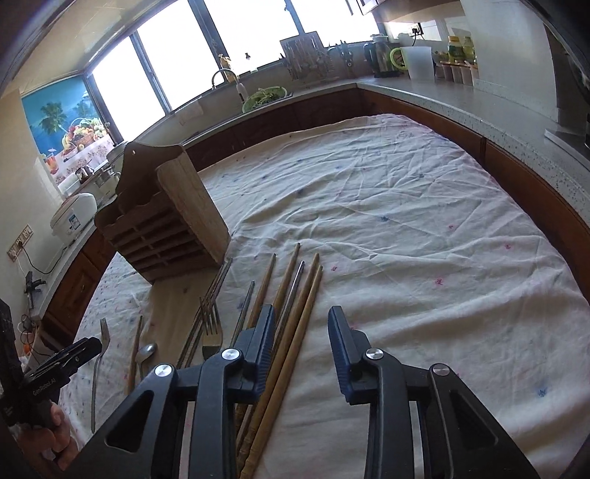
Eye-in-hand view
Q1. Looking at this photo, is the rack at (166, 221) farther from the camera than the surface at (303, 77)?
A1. No

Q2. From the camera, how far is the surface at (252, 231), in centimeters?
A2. 28.9 centimeters or so.

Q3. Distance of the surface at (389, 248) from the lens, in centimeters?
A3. Roughly 19.9 centimeters from the viewpoint.

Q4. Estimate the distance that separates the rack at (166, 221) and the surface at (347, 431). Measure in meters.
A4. It's about 0.246 meters.

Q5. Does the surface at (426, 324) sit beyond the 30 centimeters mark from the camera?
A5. No

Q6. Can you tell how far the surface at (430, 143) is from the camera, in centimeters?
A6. Depth: 30.6 centimeters.

